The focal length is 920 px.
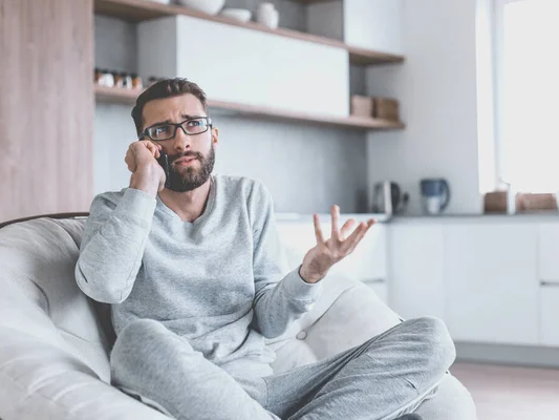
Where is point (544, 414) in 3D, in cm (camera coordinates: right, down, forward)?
(110, 84, 381)

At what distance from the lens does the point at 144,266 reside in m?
2.19

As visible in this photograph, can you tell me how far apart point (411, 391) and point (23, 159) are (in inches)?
89.7

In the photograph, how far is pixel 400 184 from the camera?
613 centimetres

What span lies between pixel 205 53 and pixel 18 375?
3.22m

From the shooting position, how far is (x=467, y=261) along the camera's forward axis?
17.7 feet

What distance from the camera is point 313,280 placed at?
2207mm

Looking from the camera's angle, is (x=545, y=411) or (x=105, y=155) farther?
(x=105, y=155)

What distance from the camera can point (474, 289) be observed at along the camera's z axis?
5.37 m

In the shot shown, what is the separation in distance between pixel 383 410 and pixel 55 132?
2.37m

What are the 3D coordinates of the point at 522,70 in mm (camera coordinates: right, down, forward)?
(1547, -883, 5858)

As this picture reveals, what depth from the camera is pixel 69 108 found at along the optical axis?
395cm

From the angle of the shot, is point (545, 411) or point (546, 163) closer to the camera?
point (545, 411)

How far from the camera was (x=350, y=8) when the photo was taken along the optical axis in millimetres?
5759

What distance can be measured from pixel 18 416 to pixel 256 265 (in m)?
0.86

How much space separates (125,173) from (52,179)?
3.05ft

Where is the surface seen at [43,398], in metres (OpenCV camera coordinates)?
(-0.42, 0.34, 1.66)

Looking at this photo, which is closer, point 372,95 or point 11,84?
point 11,84

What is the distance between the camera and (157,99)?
234cm

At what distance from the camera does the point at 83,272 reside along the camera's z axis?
6.75 feet

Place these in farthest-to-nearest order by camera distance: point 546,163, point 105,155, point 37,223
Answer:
point 546,163
point 105,155
point 37,223

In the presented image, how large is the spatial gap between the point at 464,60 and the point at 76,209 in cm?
293

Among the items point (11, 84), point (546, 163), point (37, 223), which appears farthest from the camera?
point (546, 163)
